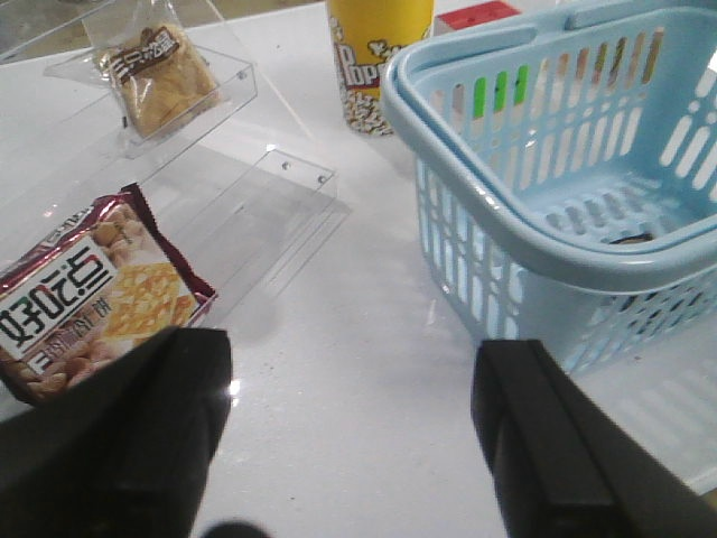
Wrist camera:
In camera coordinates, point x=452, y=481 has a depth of 14.2in.
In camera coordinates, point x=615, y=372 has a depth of 16.0in.
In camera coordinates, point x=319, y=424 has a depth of 15.4in.
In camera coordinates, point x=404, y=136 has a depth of 13.1in.
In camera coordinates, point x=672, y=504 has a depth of 2.7in.
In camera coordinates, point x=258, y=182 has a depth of 22.6in.
